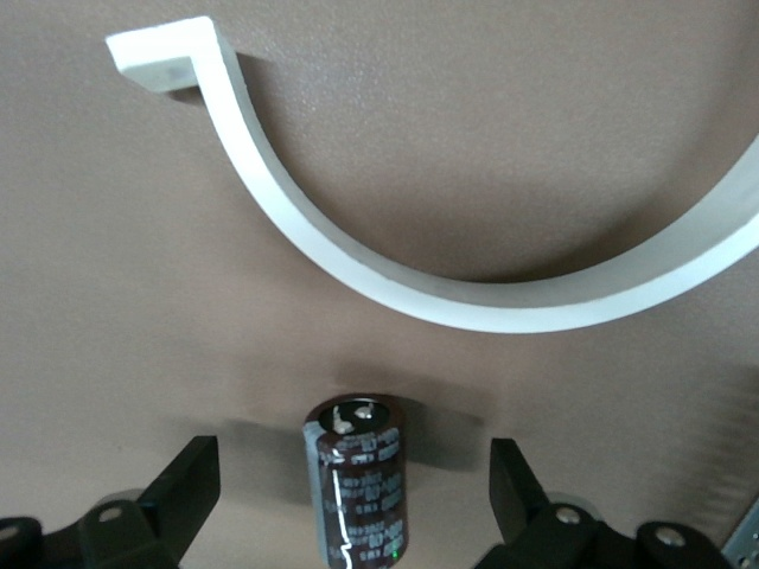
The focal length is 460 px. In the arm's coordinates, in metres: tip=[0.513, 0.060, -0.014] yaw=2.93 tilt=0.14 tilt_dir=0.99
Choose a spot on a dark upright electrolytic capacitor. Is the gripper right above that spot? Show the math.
Dark upright electrolytic capacitor: at (356, 474)
Spot straight below the gripper: (354, 463)
Gap right in the image ~ 0.005 m
Gap up in the image ~ 0.018 m, after correcting for the viewing angle (in raw pixels, the point is below the landing spot)
Image right, in the arm's axes = (cos(yaw), sin(yaw)) = (cos(2.93), sin(2.93)) = (-0.978, 0.210)
Image up, in the arm's axes = (-sin(yaw), cos(yaw)) = (-0.210, -0.978)
Move = gap right * image right + gap up * image up = 0.005 * (-0.978, 0.210) + 0.018 * (-0.210, -0.978) = (-0.009, -0.017) m
New position = tip + move = (0.513, 0.060) + (-0.009, -0.017) = (0.504, 0.043) m
Distance to move = sqrt((-0.009)**2 + (-0.017)**2) = 0.019 m
Lined up (within 0.02 m)? 0.019 < 0.02, so yes
